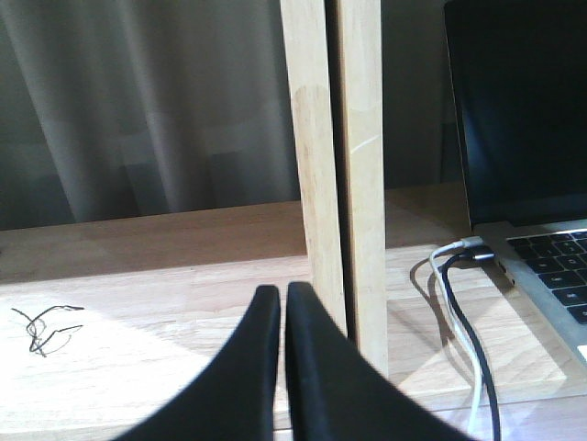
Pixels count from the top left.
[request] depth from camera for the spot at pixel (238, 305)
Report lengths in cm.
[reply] 39.2 cm
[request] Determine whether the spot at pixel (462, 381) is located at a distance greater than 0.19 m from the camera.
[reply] yes
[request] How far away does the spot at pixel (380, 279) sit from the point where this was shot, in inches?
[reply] 10.1 in
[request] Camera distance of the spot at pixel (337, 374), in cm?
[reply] 7.6 cm
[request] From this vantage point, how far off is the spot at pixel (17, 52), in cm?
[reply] 54.1 cm
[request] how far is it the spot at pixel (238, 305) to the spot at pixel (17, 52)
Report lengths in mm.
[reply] 408 mm
